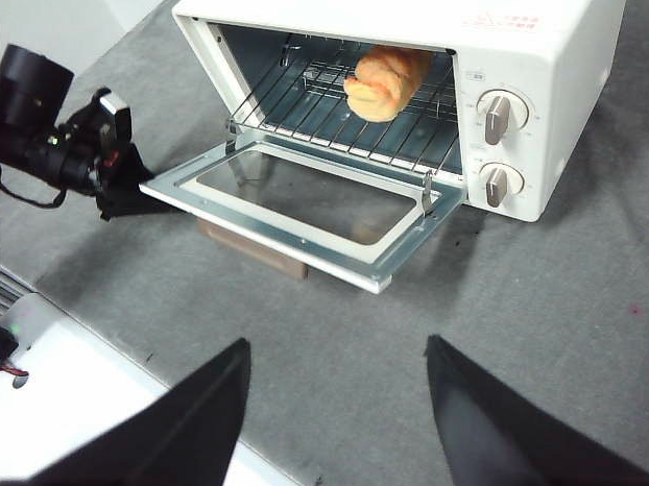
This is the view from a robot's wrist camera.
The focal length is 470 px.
<question>What's the distance from my viewpoint to the point at <109, 238>?</question>
<answer>Roughly 60.7 cm</answer>
<question>Give the pixel coordinates of the bread.</question>
<answer><385, 80></answer>
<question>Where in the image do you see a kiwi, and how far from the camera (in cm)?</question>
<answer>Not in view</answer>
<question>which of the oven at <558, 54> and the point at <101, 471> does the camera see from farther away</question>
<answer>The oven at <558, 54></answer>
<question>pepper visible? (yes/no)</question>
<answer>No</answer>
